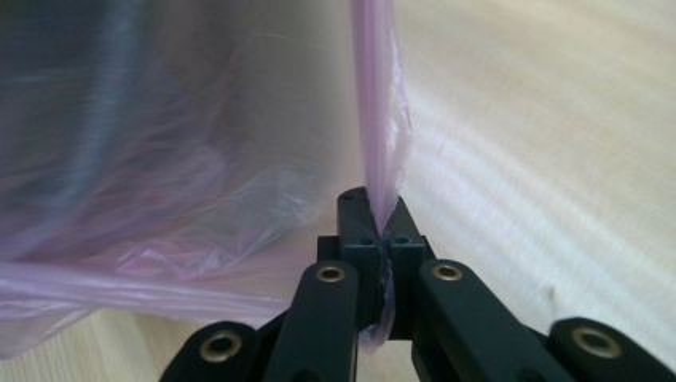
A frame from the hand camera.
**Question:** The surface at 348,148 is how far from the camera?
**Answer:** 16.2 cm

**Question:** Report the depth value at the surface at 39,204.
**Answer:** 16.3 cm

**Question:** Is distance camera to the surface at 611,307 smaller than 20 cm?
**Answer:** Yep

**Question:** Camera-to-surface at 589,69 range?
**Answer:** 16.5 cm

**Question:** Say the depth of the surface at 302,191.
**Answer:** 15.4 cm

